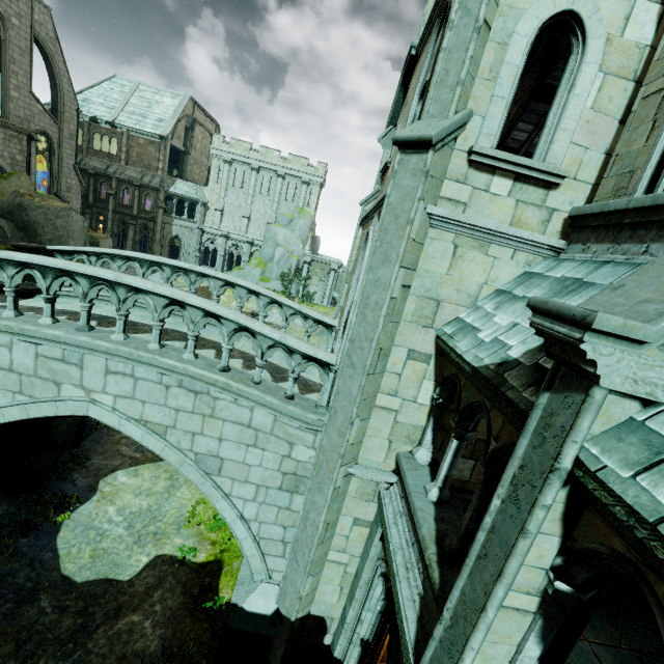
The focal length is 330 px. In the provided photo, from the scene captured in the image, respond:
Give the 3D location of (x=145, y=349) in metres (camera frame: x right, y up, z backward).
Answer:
(-3.45, -0.32, -6.16)

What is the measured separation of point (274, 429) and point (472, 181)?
18.1ft

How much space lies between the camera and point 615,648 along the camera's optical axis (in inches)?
178

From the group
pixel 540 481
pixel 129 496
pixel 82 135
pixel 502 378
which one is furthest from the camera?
pixel 82 135

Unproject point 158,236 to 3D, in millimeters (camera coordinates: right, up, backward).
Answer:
(-20267, 11192, -38719)

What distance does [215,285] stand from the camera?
9.10 m

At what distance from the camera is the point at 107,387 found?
6.32 m

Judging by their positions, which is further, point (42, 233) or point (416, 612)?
point (42, 233)

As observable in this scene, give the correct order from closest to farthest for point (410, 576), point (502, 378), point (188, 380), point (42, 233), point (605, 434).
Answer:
point (605, 434)
point (502, 378)
point (410, 576)
point (188, 380)
point (42, 233)

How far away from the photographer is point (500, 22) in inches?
180

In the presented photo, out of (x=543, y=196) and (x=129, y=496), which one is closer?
(x=543, y=196)

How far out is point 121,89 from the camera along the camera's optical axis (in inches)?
1531

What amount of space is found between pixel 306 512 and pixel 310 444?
50.5 inches

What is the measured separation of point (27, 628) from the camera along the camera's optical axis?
7379 mm

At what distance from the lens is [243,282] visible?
8.93 meters

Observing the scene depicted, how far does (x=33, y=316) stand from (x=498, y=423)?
8155 millimetres

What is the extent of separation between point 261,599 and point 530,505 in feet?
23.1

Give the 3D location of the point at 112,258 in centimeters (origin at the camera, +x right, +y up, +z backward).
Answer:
(-592, 197, -896)

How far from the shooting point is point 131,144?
37594mm

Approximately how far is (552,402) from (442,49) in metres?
5.03

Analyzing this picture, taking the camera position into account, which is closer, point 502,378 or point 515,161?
point 502,378

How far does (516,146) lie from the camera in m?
11.1

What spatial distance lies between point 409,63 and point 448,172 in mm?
7246
